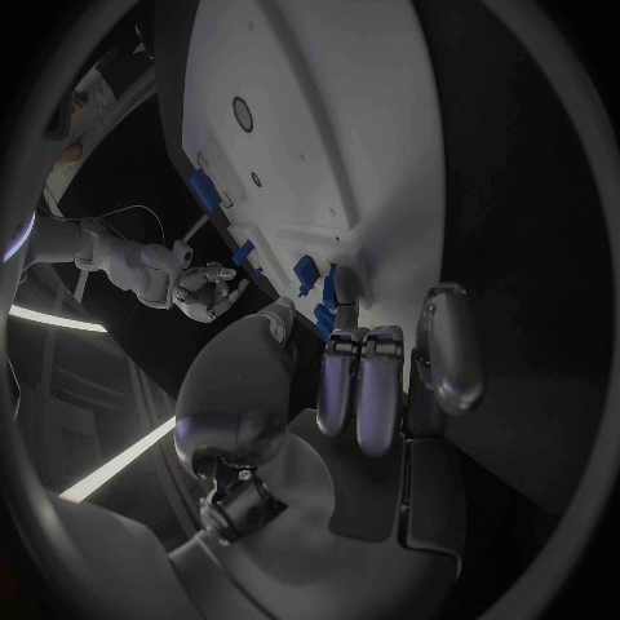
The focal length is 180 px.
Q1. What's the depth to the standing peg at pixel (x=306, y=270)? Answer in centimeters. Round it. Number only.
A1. 17

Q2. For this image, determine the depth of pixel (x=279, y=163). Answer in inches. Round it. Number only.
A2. 4

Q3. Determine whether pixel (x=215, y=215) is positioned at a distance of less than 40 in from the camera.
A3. yep

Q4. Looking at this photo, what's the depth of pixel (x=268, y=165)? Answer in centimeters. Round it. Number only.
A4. 11

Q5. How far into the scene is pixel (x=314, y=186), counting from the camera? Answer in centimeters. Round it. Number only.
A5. 9

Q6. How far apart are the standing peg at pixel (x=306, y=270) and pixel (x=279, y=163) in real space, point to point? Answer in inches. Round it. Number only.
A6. 3

